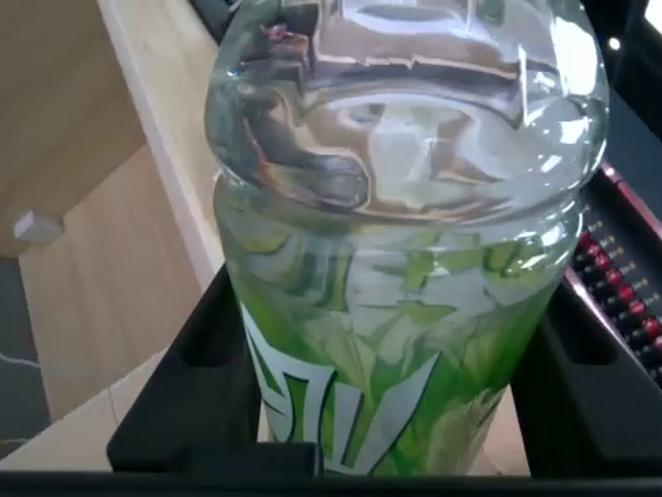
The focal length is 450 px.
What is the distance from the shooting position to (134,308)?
1.24 meters

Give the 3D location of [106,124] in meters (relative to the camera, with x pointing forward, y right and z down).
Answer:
(1.138, -0.570, -0.314)

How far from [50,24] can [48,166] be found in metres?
0.38

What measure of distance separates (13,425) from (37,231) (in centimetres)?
53.4

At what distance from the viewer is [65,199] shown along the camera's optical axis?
127.7 cm

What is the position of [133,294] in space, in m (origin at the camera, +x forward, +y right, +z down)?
(1.251, -0.553, 0.129)

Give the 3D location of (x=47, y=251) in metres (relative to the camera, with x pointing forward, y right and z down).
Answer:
(1.479, -0.933, 0.011)

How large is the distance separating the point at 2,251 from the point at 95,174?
39.6cm

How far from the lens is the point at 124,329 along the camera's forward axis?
4.068 ft

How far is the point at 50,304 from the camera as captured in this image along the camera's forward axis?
4.670 feet

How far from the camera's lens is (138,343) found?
47.31 inches

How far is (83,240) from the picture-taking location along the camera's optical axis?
141.7 centimetres

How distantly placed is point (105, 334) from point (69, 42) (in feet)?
2.51

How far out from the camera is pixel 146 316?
1.21 m

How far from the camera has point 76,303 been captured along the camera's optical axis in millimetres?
1375

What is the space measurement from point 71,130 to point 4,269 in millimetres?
547

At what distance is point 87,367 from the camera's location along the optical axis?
1.29m

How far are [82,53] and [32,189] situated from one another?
0.43 meters
